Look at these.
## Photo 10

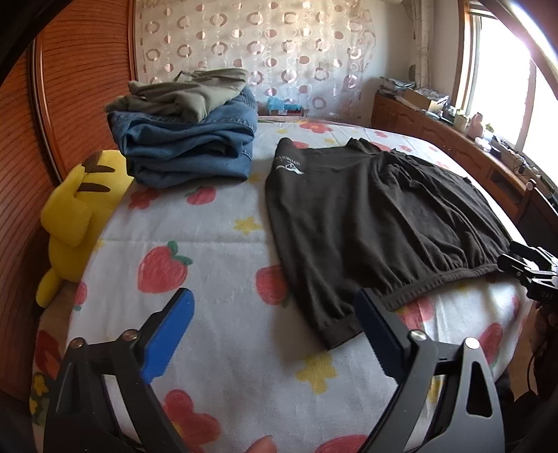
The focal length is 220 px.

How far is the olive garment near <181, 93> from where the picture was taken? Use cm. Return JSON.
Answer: {"result_cm": 17.2}
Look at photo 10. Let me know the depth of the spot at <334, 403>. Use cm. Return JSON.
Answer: {"result_cm": 9.4}
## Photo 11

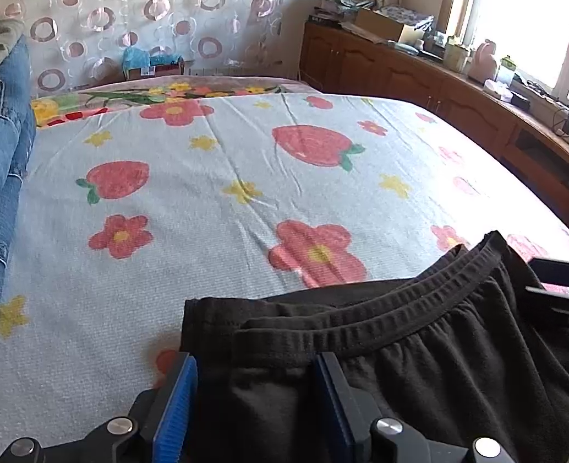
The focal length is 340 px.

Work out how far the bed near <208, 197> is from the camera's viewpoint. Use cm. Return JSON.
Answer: {"result_cm": 20.2}
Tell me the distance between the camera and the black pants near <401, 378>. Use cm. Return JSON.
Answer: {"result_cm": 12.0}
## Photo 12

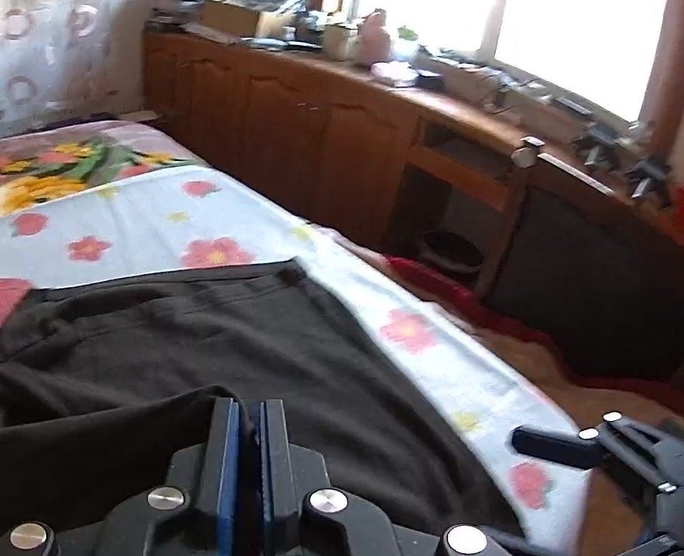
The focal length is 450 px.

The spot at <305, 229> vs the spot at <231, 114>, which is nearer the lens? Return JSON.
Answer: {"result": "spot at <305, 229>"}
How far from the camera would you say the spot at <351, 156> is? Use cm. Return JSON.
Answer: {"result_cm": 140.4}
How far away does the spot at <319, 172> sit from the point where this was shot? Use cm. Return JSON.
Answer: {"result_cm": 150.1}
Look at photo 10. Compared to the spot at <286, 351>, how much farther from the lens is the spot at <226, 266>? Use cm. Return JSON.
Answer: {"result_cm": 4.3}
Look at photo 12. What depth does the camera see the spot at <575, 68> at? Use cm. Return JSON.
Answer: {"result_cm": 129.3}
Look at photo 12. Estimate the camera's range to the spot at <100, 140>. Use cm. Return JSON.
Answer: {"result_cm": 112.8}
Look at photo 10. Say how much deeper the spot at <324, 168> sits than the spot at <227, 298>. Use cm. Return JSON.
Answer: {"result_cm": 11.9}
